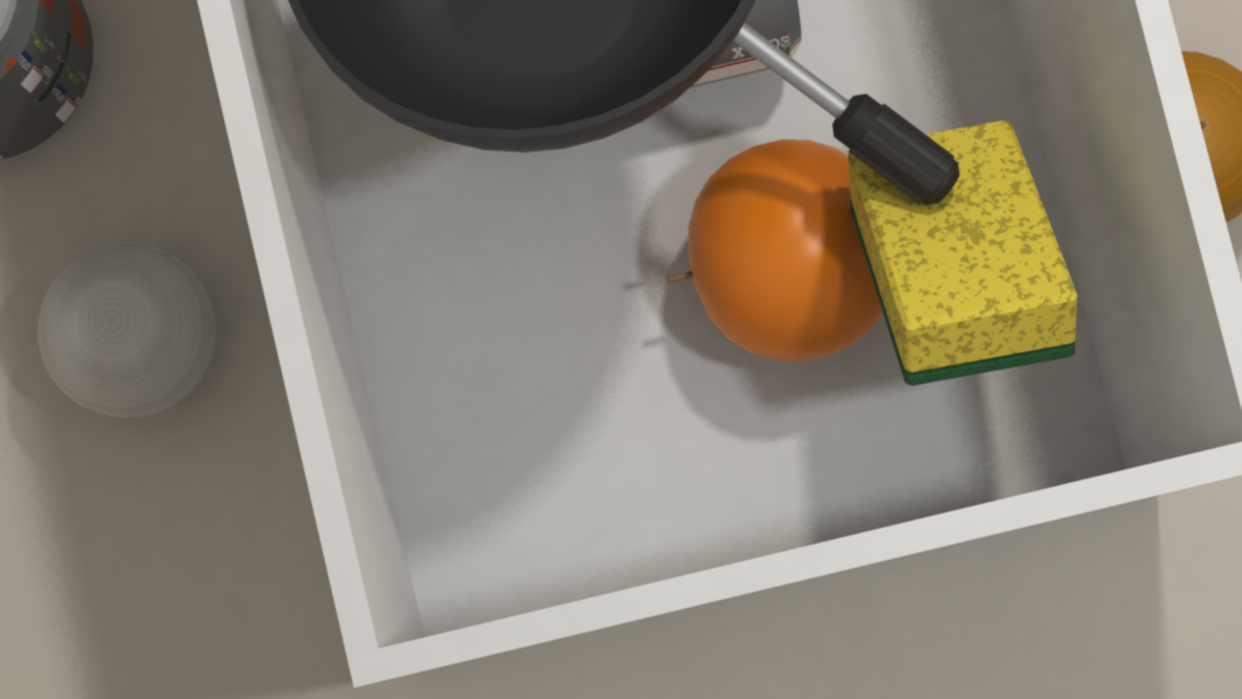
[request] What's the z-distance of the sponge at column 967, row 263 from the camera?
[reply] I'd estimate 973 millimetres.
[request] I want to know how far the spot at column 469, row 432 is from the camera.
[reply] 1109 millimetres from the camera.
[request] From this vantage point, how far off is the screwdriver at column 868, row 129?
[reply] Around 977 millimetres.
